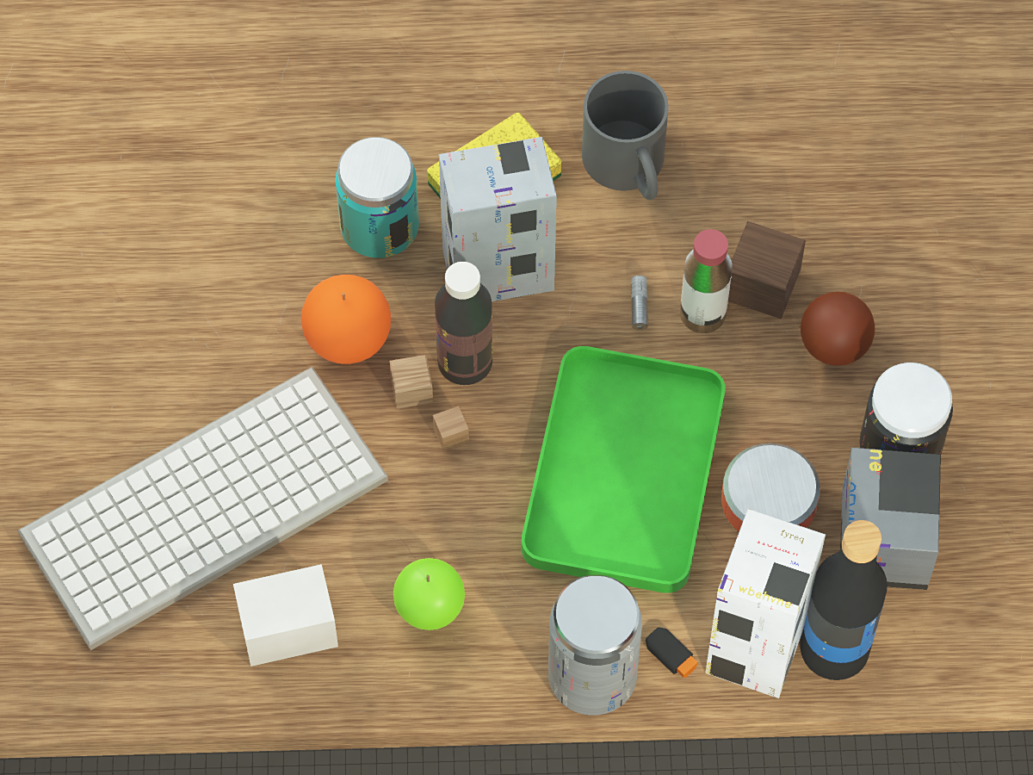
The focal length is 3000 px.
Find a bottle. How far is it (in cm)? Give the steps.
Pixel: (463, 325)
Opposite edges: (436, 323), (491, 323)
Apparent size = 491 - 436 = 55 px
Physical size ≈ 4.9 cm
Distance from the camera = focal length · physical size / apparent size = 3000 · 4.9 / 55 = 267.3 cm
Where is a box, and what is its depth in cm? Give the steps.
Pixel: (501, 215)
Opposite edges: (442, 231), (556, 212)
Apparent size = √((556 - 442)² + (231 - 212)²) = 116 px
Physical size ≈ 10.6 cm
Distance from the camera = focal length · physical size / apparent size = 3000 · 10.6 / 116 = 274.1 cm
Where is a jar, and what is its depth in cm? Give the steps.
Pixel: (377, 197)
Opposite edges: (337, 200), (416, 195)
Apparent size = √((416 - 337)² + (200 - 195)²) = 79 px
Physical size ≈ 7.1 cm
Distance from the camera = focal length · physical size / apparent size = 3000 · 7.1 / 79 = 269.6 cm
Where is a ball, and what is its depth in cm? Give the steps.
Pixel: (838, 328)
Opposite edges: (801, 328), (874, 328)
Apparent size = 874 - 801 = 73 px
Physical size ≈ 6.5 cm
Distance from the camera = focal length · physical size / apparent size = 3000 · 6.5 / 73 = 267.1 cm
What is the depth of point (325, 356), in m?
2.69
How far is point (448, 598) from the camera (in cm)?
256.2
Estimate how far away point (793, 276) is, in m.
2.72
